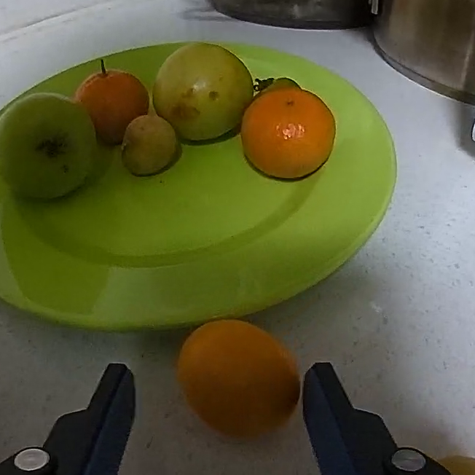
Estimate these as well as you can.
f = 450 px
Question: which is bigger, the orange fruit @ (x=238, y=377) or the green fruit @ (x=44, y=144), in real life?
Answer: green fruit

Question: Locate the green fruit @ (x=44, y=144) first; is the orange fruit @ (x=238, y=377) on its left or right side in the image?
Answer: right

Question: Image-space vertical direction needed to move the orange fruit @ (x=238, y=377) onto the green fruit @ (x=44, y=144): up or down?
Answer: up

Question: If the orange fruit @ (x=238, y=377) stays put, does the green fruit @ (x=44, y=144) need a nudge closer to the camera or farther from the camera to meet it?
Answer: closer

